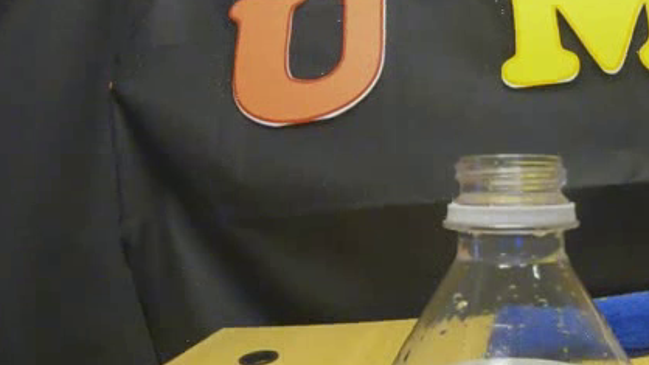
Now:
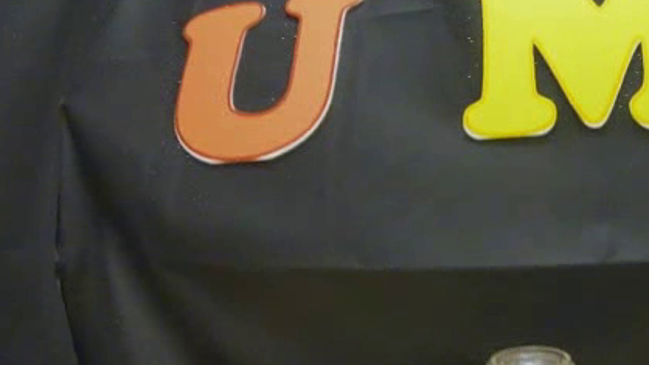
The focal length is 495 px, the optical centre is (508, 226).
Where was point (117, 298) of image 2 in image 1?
[183, 261]
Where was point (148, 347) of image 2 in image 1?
[218, 304]
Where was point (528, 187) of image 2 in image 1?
[560, 125]
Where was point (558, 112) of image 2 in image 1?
[580, 62]
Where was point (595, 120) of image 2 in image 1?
[612, 67]
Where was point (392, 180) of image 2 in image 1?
[446, 127]
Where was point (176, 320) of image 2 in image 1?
[246, 274]
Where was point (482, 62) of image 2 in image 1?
[513, 25]
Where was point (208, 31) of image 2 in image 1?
[255, 12]
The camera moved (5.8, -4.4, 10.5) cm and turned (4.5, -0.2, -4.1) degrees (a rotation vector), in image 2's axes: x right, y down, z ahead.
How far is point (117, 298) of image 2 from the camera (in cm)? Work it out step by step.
Match in image 1: (183, 261)
Lens distortion: too large to triangulate
Estimated depth ≈ 56.9 cm
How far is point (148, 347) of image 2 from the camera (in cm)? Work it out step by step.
Match in image 1: (218, 304)
Lens distortion: too large to triangulate
Estimated depth ≈ 57.3 cm
